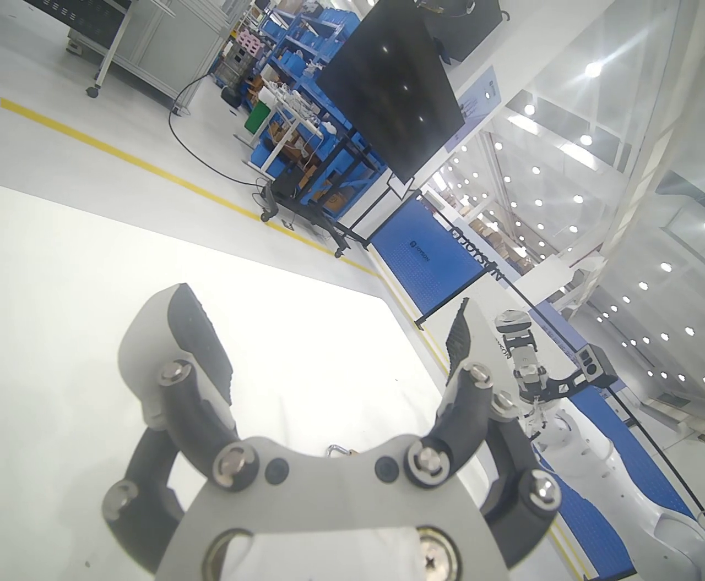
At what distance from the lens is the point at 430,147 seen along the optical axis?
2505 millimetres

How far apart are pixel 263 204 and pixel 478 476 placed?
8.700 ft

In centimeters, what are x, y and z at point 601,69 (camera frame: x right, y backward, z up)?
(301.5, -265.6, 257.6)

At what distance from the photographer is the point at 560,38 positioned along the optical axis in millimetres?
2447

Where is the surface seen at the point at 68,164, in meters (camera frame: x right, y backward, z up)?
(-1.370, -1.204, 0.628)

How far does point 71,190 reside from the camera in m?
1.13

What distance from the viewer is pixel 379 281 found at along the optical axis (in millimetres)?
3785

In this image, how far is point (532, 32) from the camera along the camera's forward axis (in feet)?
7.91

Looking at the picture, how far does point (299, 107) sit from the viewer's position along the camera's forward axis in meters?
2.79

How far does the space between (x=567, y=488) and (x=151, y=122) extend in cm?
497.5

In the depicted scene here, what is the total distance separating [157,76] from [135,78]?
368 mm

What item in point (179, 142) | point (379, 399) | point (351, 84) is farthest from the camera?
point (179, 142)

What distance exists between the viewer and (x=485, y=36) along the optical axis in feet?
8.52

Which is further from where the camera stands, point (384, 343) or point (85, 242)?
point (384, 343)

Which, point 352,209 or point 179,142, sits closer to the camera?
point 179,142

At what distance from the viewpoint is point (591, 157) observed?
12.966 ft

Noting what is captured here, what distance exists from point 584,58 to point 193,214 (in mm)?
4572

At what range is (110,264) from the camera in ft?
0.98

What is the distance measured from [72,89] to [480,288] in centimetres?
406.4

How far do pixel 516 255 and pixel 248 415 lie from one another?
7.64 meters

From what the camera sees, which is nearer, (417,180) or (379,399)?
(379,399)

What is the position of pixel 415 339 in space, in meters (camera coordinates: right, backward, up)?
(0.910, -3.269, -0.612)

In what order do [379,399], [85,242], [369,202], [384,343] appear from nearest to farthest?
[85,242], [379,399], [384,343], [369,202]
